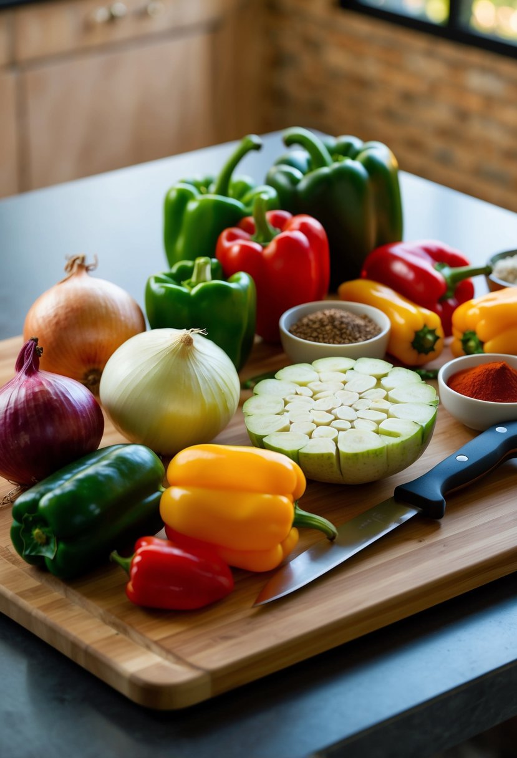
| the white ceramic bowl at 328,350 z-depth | 43.4 in |
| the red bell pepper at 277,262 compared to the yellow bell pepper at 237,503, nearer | the yellow bell pepper |
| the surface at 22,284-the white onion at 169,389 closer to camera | the white onion at 169,389 |
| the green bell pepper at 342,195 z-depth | 48.9 in |
